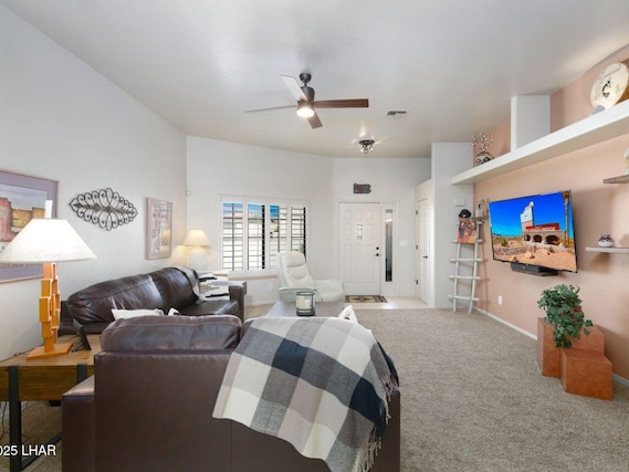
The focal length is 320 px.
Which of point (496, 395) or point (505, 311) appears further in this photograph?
point (505, 311)

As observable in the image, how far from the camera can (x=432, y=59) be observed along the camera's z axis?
2.82m

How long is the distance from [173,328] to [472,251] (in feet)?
16.7

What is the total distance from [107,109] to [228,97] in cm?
121

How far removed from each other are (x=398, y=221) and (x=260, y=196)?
2.82 meters

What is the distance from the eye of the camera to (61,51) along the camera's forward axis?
2.83 meters

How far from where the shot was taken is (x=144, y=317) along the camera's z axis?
1511 mm

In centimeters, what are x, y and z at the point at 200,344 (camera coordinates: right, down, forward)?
(-48, 46, 141)

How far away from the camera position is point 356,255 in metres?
6.65

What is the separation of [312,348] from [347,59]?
2555 millimetres

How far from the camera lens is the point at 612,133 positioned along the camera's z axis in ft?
8.60

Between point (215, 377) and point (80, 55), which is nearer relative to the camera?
point (215, 377)

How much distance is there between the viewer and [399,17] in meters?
2.27

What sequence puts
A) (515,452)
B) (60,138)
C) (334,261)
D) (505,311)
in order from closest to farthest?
(515,452), (60,138), (505,311), (334,261)

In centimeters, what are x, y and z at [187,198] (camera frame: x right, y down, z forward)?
(-206, -61, 537)

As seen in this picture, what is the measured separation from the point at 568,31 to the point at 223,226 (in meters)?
5.00

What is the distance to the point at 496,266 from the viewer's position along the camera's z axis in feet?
15.5

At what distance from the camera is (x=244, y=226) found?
5820 mm

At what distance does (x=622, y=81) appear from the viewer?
2555 millimetres

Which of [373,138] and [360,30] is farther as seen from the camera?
[373,138]

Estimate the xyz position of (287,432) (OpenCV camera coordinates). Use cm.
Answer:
(-10, 77, 127)

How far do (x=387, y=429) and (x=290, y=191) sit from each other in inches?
203

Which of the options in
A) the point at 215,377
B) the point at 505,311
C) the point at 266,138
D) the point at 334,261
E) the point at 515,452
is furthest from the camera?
the point at 334,261
